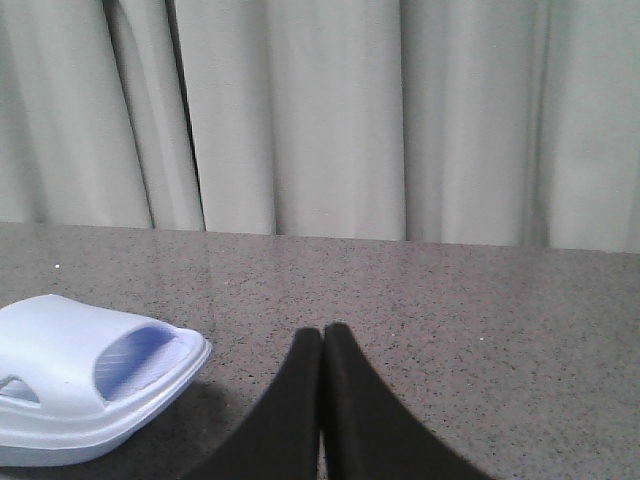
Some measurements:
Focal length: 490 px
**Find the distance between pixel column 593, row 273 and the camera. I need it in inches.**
20.4

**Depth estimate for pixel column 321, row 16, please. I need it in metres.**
0.555

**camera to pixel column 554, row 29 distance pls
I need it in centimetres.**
52.5

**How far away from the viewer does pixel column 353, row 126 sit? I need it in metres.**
0.570

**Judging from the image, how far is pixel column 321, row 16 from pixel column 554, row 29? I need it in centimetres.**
25.1

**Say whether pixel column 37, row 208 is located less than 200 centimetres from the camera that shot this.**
yep

